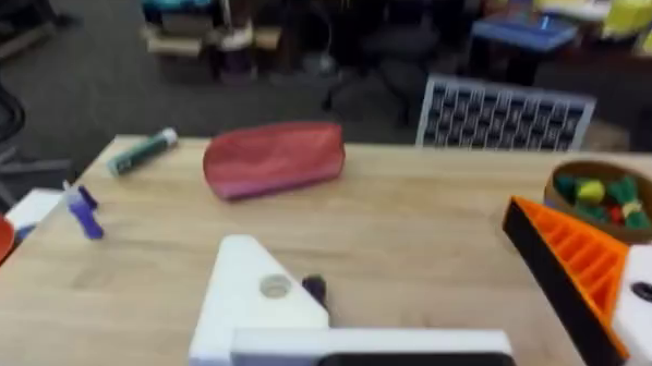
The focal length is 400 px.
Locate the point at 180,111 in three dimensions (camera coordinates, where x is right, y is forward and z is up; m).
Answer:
(-1.009, 2.756, 0.495)

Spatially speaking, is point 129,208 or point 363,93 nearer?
point 129,208

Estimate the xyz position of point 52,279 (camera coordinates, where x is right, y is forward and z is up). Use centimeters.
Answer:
(-36.8, 53.2, -13.0)

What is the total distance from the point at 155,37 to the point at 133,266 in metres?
3.154

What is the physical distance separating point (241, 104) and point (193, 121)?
0.365 meters

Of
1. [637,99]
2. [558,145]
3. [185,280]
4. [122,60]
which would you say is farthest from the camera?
[122,60]

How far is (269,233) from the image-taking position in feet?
1.917

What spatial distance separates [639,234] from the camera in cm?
45.0

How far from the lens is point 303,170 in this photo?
66.2 centimetres

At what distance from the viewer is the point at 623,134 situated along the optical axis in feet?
7.196

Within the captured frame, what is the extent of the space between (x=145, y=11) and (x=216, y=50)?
749 millimetres

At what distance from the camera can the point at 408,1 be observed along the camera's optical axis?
2.789 meters

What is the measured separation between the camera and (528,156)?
72.1 cm

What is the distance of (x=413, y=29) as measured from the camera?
2.602 meters

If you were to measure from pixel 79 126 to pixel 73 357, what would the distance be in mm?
2627

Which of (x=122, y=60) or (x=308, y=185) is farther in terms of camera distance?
(x=122, y=60)

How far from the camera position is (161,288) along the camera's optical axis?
51.4 centimetres
